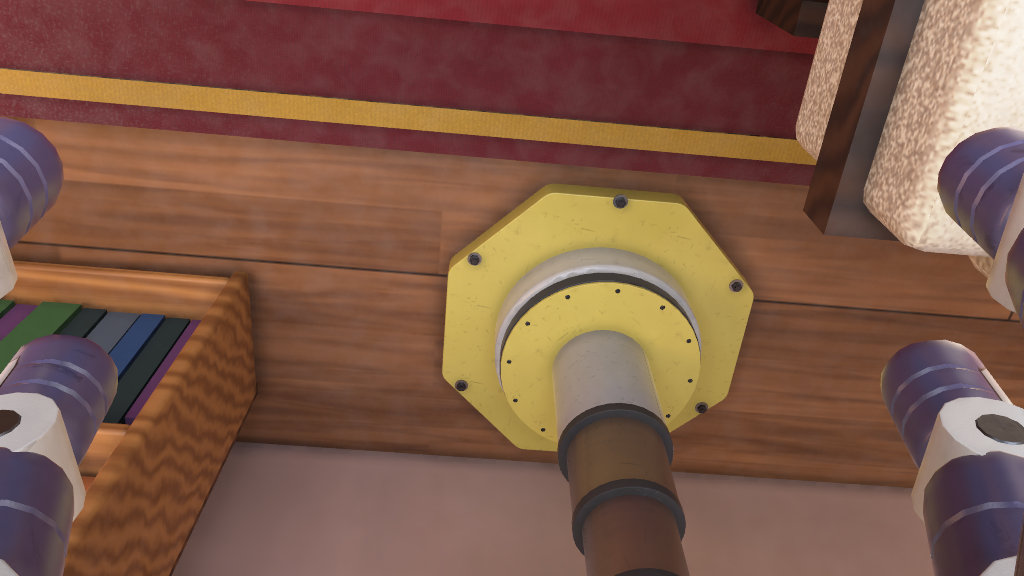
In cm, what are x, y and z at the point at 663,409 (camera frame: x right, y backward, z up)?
(27.3, -141.9, -21.9)

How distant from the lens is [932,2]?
528mm

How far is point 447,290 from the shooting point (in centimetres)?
143.2

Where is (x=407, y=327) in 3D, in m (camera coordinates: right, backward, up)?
(-0.202, -1.521, -0.076)

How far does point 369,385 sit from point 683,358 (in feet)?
2.061

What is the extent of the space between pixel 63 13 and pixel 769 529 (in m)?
1.549

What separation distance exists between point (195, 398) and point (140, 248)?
374 millimetres

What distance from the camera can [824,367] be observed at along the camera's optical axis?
1570 millimetres

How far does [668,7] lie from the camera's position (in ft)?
3.971

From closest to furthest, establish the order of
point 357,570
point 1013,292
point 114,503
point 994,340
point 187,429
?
point 1013,292 < point 114,503 < point 187,429 < point 357,570 < point 994,340

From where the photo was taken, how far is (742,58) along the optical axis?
4.122ft

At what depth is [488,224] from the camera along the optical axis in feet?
4.658

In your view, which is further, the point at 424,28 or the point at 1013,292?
the point at 424,28

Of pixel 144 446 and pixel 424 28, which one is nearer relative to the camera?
pixel 144 446

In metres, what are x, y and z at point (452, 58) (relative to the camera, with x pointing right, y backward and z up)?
(-0.095, -1.254, 0.365)

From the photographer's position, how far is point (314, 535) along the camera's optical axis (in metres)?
1.447

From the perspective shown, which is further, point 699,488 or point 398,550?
point 699,488

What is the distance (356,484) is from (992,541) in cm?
151.9

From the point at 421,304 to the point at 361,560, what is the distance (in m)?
0.474

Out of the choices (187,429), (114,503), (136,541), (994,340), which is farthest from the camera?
(994,340)

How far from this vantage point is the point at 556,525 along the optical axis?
1.524 m

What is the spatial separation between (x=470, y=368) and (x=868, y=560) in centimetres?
85.2

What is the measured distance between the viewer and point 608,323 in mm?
1333
